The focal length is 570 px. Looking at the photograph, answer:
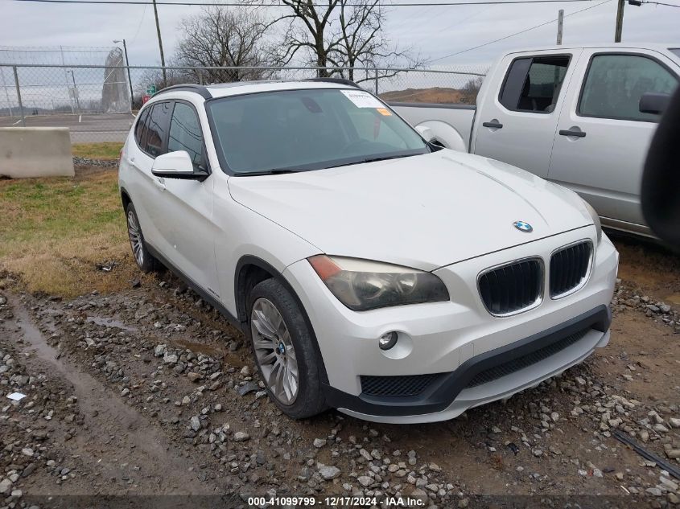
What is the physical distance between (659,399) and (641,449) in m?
0.54

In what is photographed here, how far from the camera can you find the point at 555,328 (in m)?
2.79

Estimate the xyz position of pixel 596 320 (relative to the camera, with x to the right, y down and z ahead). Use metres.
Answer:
(1.36, 0.35, 3.02)

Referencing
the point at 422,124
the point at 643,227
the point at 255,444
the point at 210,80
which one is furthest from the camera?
the point at 210,80

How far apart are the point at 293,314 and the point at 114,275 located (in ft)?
11.7

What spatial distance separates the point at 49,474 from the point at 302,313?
149 centimetres

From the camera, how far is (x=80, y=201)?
922 centimetres

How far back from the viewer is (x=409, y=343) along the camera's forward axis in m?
2.50

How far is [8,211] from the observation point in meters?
8.49

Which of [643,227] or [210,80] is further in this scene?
[210,80]

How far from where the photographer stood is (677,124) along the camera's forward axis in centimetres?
110

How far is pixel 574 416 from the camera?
308cm

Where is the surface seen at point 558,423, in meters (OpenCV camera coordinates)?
(1.17, 0.90, 3.03)

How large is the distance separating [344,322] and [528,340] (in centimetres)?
90

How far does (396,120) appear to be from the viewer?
451cm

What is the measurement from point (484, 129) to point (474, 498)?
4.46m

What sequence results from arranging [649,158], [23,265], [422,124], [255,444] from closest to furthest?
[649,158] < [255,444] < [23,265] < [422,124]

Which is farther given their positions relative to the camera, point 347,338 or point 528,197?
point 528,197

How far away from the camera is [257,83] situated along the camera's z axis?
447 centimetres

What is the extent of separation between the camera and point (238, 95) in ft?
13.5

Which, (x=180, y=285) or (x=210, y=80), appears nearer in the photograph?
(x=180, y=285)

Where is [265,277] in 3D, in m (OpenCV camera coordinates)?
(-0.42, 0.13, 3.15)

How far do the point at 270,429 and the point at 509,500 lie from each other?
1267 mm
